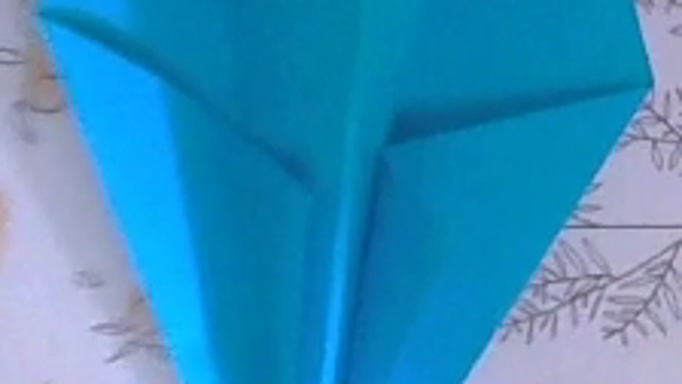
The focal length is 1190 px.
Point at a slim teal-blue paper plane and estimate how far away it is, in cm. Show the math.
Position in the image: (342, 16)
Edge pixels: (100, 164), (637, 28)
Size in pixels = √((637 - 100)² + (164 - 28)²) = 554 px
Real size ≈ 11.4 cm
Depth = focal length × real size / size in pixels = 1190 × 11.4 / 554 = 24.5 cm
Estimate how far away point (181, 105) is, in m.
0.24
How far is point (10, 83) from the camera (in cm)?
25.7
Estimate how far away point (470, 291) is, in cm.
24.0
